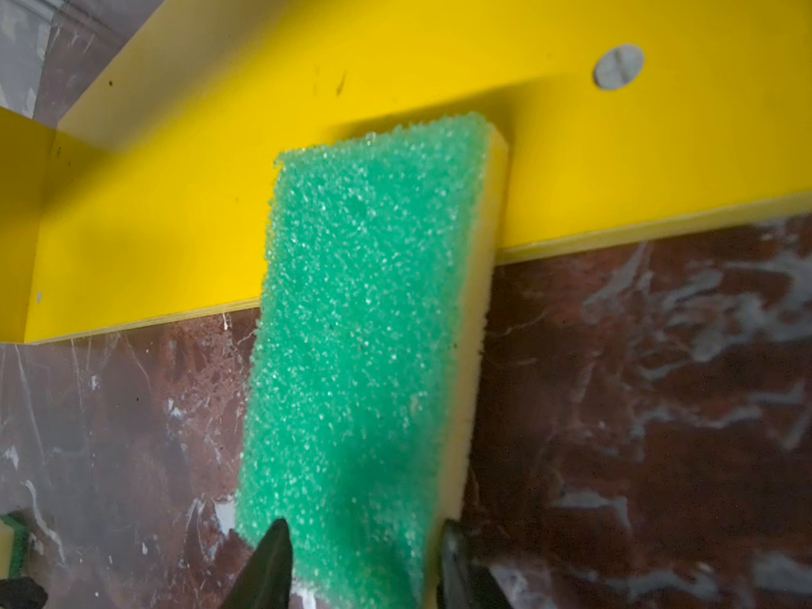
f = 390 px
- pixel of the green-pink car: Not visible.
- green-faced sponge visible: Yes.
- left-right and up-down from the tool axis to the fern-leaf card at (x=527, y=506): Not found.
